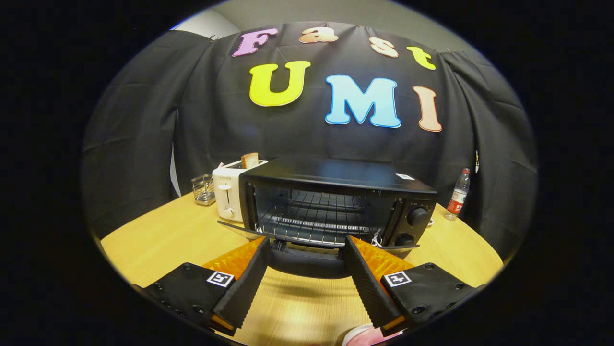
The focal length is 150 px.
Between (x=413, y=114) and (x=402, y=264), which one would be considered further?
(x=413, y=114)

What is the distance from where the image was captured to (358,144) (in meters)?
0.655

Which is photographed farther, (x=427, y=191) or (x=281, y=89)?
(x=281, y=89)

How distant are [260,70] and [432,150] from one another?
101.8 cm

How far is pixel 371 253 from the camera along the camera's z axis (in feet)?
0.338

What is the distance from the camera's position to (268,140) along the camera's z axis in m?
0.685

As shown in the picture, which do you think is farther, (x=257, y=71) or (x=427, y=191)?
(x=257, y=71)

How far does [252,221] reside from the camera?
247mm

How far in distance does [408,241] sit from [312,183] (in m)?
0.200

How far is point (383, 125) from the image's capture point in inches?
24.34

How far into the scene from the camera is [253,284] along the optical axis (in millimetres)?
74

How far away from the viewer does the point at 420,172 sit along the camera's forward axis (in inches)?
25.37

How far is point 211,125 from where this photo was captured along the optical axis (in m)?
0.675

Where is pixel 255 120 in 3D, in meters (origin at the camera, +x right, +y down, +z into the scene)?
(-0.268, -0.298, 0.665)

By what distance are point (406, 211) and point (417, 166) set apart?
1.936 ft

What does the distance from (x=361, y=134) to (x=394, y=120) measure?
18.9cm

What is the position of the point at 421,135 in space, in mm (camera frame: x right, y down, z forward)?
(547, -227, 599)

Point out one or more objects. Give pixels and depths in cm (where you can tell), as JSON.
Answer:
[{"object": "water bottle", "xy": [458, 194]}, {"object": "white pop-up toaster", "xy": [228, 192], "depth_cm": 35.8}, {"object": "dark door handle", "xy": [309, 264]}, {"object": "wire rack", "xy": [316, 218]}, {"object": "wire basket", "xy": [204, 189]}, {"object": "black toaster oven", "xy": [336, 175]}]
